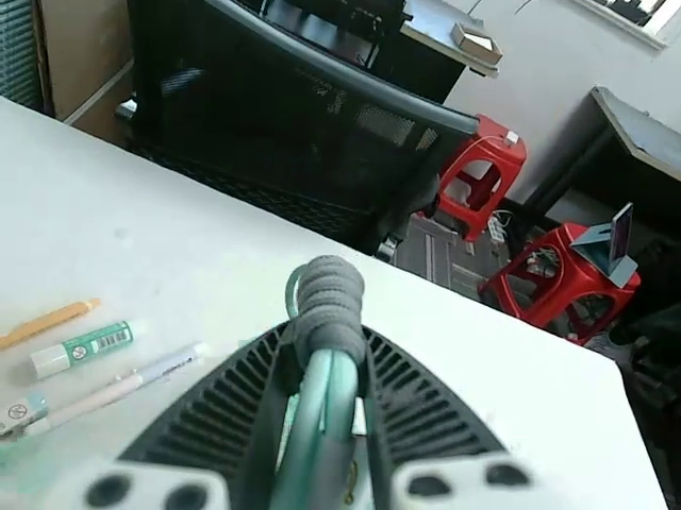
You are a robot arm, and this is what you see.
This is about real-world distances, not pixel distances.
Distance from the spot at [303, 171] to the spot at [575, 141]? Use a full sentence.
Going straight from the spot at [575, 141] to the spot at [303, 171] covers 176.6cm.
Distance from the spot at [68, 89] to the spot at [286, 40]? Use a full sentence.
Going straight from the spot at [286, 40] to the spot at [68, 89] covers 82.3cm.
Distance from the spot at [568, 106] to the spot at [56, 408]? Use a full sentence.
Going straight from the spot at [56, 408] to the spot at [568, 106] covers 208.0cm.
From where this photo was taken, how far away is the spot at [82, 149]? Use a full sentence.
In camera coordinates, the spot at [82, 149] has a depth of 50.5cm.
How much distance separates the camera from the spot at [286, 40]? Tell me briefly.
The spot at [286, 40] appears at a camera distance of 49.2cm.
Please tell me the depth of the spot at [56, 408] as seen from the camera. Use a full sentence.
The range from the camera to the spot at [56, 408] is 33.3cm.
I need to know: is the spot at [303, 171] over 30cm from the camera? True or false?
True.
